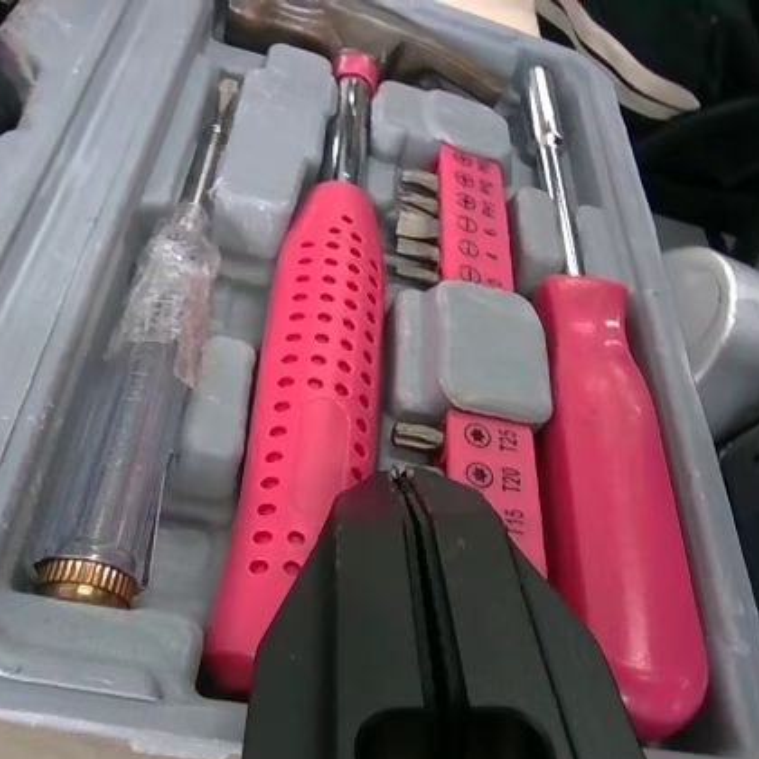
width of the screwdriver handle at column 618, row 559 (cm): 2.1
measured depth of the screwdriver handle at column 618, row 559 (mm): 108
